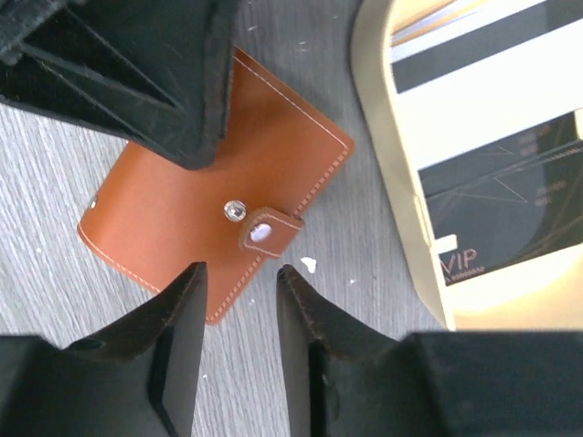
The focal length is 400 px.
> how far left-right is the card holder @ [156, 226] relative to the hand
Answer in centimetres. Just the number. Use signs: + is right.
-3.4
> Advance the TCP 0.9 cm along its approach direction: would it remain short of the card holder @ [156, 226]? (Y/N)
Y.
> How far must the fingertips go to be at the beige tray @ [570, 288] (centimetres)? Just the number.
18.3
